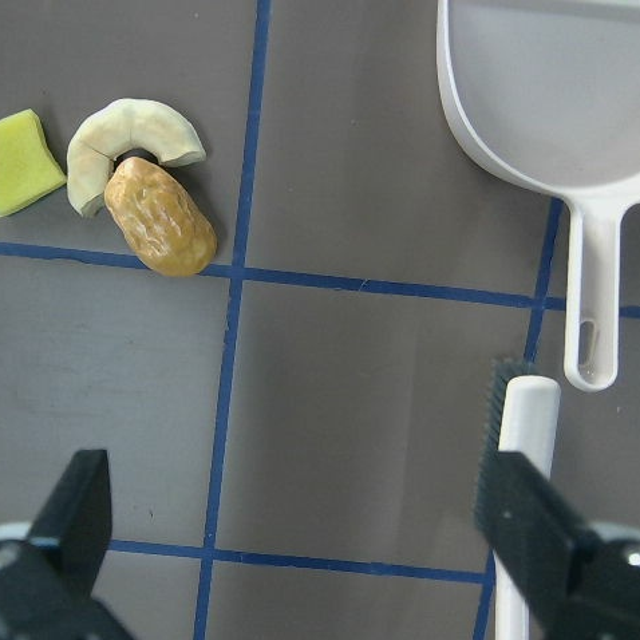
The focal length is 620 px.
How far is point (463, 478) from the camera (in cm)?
49.8
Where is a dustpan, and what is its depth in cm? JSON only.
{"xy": [556, 86], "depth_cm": 46.6}
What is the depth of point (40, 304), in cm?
48.5
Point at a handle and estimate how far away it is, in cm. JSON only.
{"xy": [595, 221], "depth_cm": 41.0}
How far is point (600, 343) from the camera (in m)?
0.406
